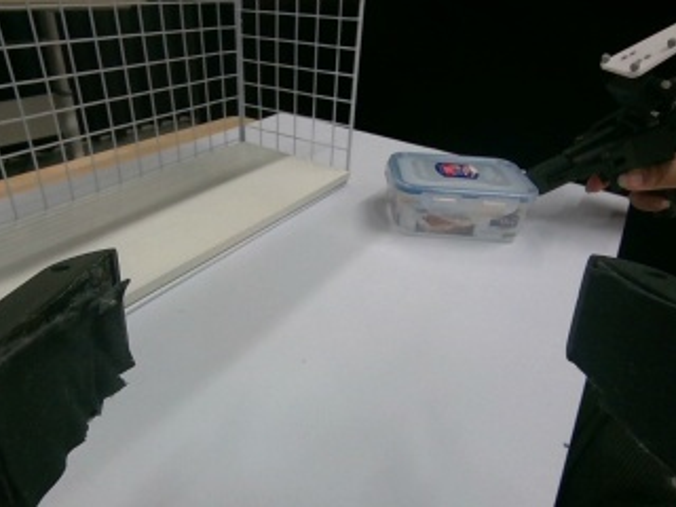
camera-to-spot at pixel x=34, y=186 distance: 422 mm
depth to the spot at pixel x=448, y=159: 459 mm
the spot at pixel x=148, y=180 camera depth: 446 mm
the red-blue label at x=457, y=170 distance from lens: 438 mm
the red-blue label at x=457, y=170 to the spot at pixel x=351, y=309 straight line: 191 mm
